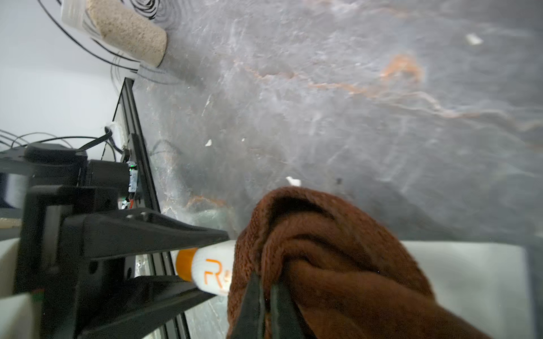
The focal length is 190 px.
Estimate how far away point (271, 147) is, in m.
0.149
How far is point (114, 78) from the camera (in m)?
0.492
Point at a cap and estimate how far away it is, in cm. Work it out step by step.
Pixel: (183, 262)
Opposite edges: (182, 279), (187, 248)
Apparent size = √((187 - 182)² + (279 - 248)²) = 31 px
Real size ≈ 2.0 cm
Depth = focal length × real size / apparent size = 190 × 2.0 / 31 = 12.3 cm
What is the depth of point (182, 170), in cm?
24.1
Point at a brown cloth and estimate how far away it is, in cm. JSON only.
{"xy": [344, 292], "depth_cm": 7.0}
